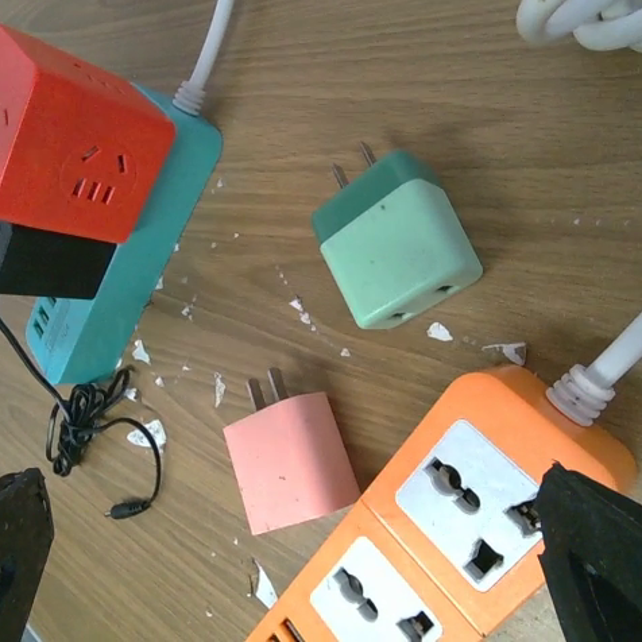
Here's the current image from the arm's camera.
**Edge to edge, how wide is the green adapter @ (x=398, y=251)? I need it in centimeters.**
Close to 4.3 centimeters.

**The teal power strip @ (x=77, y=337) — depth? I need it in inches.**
Approximately 10.6 inches.

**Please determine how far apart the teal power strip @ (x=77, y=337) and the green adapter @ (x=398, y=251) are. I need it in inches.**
The distance is about 7.1 inches.

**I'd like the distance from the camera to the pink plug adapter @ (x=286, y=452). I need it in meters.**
It's roughly 0.185 meters from the lens.

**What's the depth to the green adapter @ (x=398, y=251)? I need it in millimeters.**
Approximately 161 millimeters.

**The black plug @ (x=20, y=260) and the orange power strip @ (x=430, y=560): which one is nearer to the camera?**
I'd say the orange power strip.

